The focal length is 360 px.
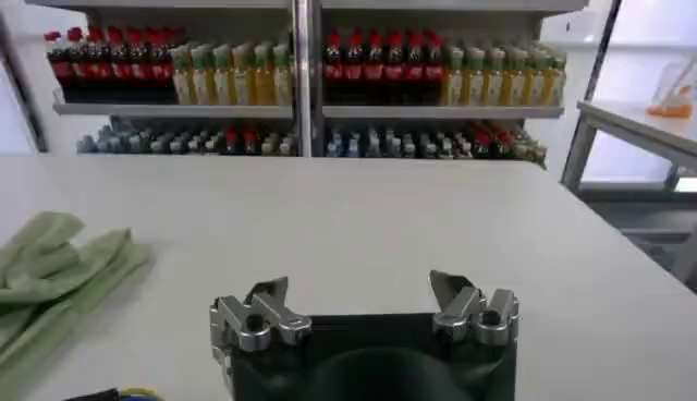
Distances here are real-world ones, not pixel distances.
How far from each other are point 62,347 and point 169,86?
1.264 m

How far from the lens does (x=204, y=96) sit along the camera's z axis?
4.339 ft

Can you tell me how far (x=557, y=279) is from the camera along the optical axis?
1.224 feet

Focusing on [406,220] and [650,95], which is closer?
[406,220]

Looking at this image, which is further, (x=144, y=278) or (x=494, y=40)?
(x=494, y=40)

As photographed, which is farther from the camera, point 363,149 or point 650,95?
point 650,95

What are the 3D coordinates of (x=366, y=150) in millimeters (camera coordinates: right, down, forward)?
(54, -222, 1424)

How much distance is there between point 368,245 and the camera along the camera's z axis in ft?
1.387

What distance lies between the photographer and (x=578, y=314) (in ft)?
1.079

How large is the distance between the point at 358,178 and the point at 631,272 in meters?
0.375

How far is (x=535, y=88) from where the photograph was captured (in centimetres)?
129.9

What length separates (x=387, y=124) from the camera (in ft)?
5.124

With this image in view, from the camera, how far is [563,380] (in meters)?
0.268

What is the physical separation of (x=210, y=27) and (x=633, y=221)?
2369 mm

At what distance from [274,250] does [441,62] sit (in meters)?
1.120

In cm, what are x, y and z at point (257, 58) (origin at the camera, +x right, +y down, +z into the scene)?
(-34.2, -53.6, 129.2)

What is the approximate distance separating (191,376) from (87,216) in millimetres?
332

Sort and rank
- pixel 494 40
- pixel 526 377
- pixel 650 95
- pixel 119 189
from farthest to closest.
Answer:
pixel 650 95
pixel 494 40
pixel 119 189
pixel 526 377

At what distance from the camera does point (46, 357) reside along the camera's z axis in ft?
0.921

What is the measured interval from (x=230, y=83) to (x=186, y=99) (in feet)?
0.578

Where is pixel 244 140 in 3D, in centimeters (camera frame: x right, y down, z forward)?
(-43.1, -26.8, 143.5)

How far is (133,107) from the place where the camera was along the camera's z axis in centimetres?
130.4

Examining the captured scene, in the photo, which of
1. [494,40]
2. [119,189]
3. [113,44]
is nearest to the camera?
[119,189]
